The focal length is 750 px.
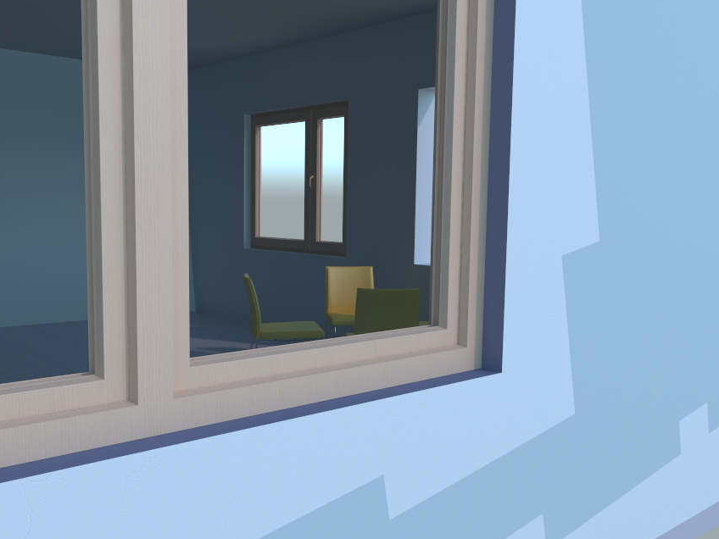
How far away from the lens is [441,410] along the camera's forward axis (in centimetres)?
179

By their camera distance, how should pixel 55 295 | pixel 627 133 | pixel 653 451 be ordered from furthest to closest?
pixel 55 295 > pixel 653 451 > pixel 627 133

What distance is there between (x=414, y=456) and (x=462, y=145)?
2.55ft

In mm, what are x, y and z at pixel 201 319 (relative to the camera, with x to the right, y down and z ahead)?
(-1551, 495, 7334)

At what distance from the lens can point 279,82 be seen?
6.66 meters

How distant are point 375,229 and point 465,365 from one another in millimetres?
3946

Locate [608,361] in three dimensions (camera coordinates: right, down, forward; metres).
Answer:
(0.76, 0.28, 2.30)

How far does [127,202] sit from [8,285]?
6.07 m

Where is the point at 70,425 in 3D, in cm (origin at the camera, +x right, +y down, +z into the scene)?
(-48, 26, 124)

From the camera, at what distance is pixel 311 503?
5.02 feet

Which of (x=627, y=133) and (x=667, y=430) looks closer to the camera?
(x=627, y=133)

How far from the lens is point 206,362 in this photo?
1.45 meters

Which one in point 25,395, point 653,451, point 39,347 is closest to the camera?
point 25,395

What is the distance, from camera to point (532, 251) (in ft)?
6.51

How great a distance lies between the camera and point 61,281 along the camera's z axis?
7.01 m

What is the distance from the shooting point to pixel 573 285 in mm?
2135

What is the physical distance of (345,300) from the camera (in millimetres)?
5400

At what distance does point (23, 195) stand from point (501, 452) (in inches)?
238

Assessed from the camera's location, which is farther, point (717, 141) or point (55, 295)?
point (55, 295)

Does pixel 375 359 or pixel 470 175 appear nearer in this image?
pixel 375 359

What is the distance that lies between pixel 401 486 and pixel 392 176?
13.6ft

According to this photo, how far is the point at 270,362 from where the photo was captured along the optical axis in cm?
155

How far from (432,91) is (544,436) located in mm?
3863
